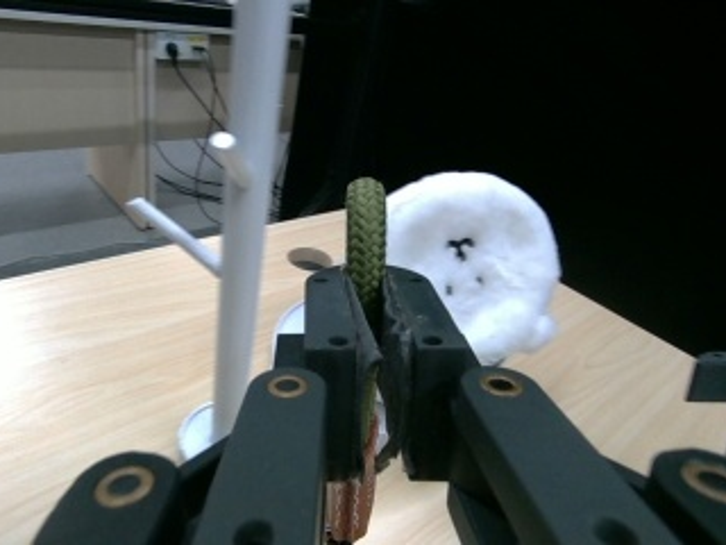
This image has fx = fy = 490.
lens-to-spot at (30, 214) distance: 1.56 m
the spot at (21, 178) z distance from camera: 1.76 m
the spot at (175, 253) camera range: 0.48 m
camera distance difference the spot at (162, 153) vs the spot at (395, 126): 0.61 m
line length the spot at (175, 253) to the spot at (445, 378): 0.45 m
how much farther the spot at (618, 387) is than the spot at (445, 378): 0.38 m
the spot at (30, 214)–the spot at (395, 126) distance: 1.24 m
